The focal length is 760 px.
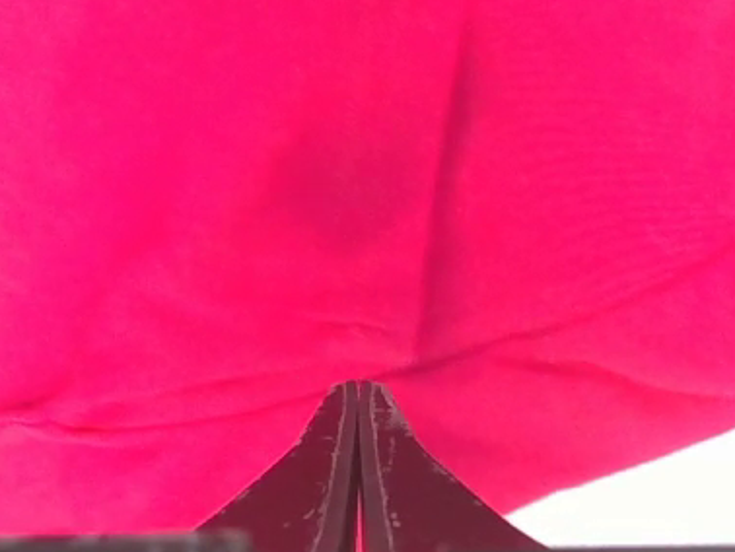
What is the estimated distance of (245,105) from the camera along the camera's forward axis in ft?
0.603

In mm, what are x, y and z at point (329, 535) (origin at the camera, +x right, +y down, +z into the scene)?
(-4, 27, 77)

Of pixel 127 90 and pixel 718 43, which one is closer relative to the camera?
pixel 718 43

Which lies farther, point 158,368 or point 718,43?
point 158,368

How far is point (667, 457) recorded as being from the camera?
0.645 ft

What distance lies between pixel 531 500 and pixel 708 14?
0.405 ft

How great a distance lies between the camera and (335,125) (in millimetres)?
179

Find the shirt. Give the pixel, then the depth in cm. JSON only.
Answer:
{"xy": [226, 88], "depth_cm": 18.4}

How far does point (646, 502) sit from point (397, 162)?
115 mm

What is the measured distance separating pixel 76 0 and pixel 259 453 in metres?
0.127

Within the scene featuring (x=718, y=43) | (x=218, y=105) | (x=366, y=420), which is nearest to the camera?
(x=366, y=420)

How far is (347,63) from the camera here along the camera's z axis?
17.6cm

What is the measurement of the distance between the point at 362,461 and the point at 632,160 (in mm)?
105

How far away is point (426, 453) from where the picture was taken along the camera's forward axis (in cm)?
10.4

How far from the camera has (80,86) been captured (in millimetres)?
193

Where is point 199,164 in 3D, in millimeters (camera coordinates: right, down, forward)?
(-42, -28, 189)

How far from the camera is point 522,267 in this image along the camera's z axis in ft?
0.597

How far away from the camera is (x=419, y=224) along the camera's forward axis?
183 millimetres
